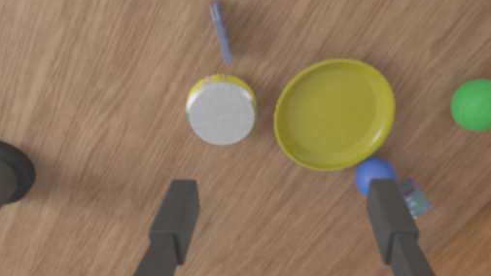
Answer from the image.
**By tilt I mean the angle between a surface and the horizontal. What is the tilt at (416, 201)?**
90 degrees

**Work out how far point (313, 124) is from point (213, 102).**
0.140 m

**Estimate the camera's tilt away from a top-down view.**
29 degrees

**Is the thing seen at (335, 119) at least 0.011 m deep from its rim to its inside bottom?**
yes

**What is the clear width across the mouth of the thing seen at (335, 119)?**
0.151 m

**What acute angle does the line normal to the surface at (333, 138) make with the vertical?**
0 degrees

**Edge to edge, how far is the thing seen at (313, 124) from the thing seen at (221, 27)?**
0.072 m

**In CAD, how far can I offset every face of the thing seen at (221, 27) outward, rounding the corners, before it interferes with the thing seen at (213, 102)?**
0.022 m

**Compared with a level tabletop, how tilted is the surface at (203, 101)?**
0 degrees

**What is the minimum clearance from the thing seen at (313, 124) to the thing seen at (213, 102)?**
0.022 m

